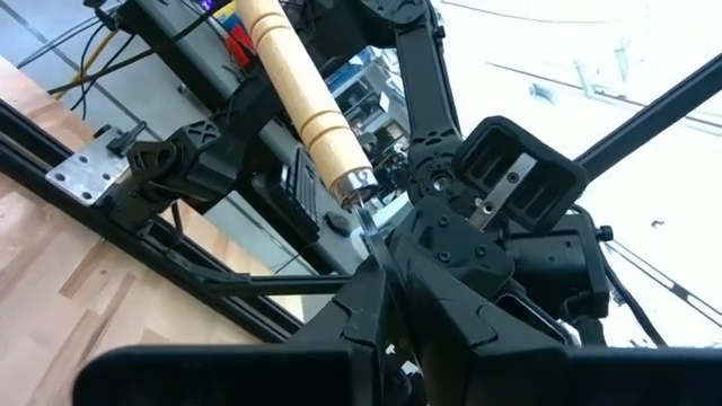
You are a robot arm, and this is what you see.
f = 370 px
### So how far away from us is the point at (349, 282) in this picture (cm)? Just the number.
8.4

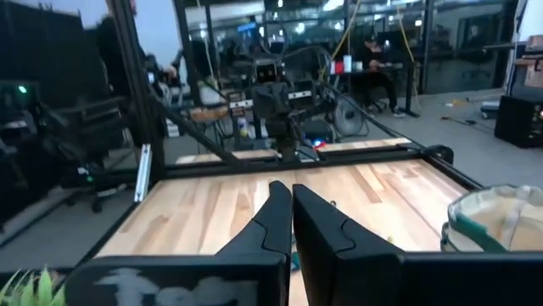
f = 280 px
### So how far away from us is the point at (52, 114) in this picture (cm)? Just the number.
69.1

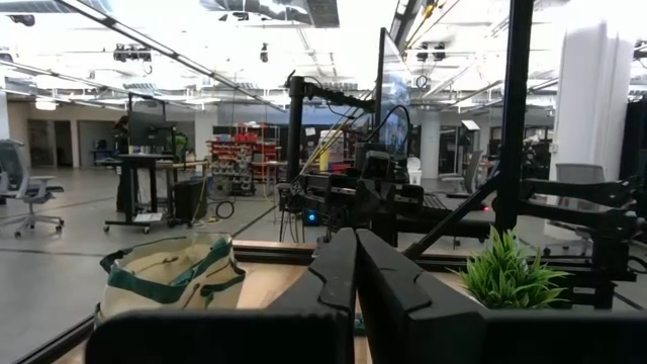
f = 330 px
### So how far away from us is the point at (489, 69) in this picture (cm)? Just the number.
435.9

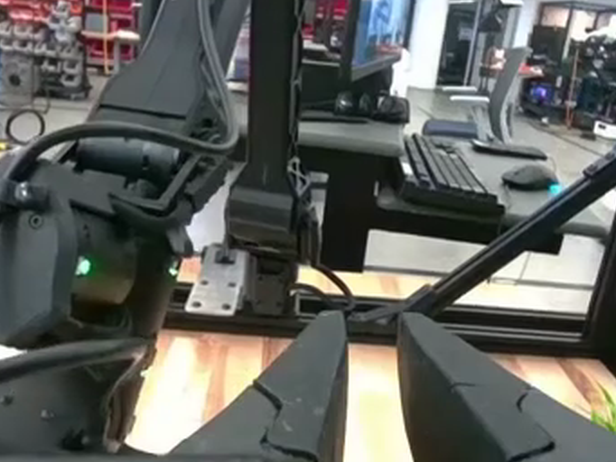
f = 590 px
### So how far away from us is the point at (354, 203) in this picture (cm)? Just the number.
87.7

